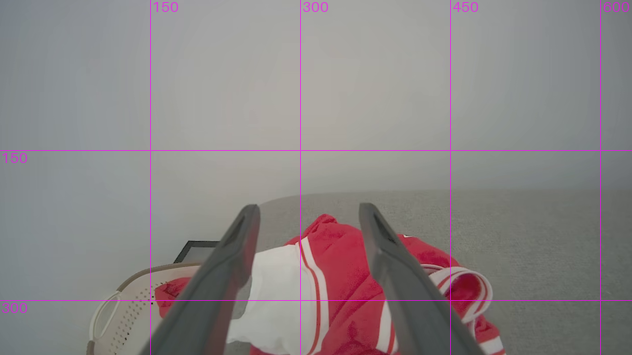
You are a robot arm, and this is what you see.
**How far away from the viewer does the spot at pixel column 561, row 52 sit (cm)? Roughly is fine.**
43

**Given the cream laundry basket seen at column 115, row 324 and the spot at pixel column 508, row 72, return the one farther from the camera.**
cream laundry basket seen at column 115, row 324

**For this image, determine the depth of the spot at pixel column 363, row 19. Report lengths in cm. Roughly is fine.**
44

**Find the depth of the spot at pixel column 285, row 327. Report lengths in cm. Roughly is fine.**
22

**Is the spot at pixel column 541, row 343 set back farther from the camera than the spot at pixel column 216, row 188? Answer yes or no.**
No

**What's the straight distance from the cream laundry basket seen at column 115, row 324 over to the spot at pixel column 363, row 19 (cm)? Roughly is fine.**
85

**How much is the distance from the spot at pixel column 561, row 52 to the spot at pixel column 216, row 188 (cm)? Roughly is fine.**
80

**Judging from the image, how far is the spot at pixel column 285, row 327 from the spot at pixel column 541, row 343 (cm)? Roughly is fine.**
24

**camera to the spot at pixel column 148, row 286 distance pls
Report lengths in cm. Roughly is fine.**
62

